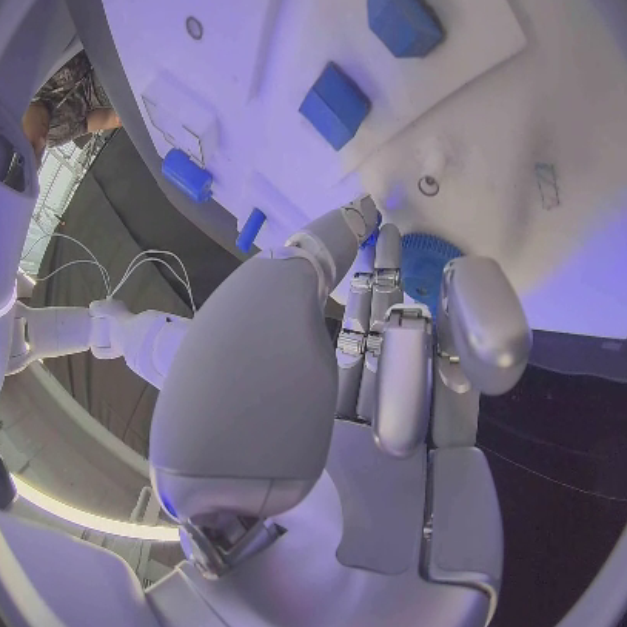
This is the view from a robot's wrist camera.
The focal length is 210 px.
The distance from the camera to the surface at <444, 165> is 71 mm.
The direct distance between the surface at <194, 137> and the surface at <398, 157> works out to 145 mm.
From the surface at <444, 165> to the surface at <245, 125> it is 125 mm.
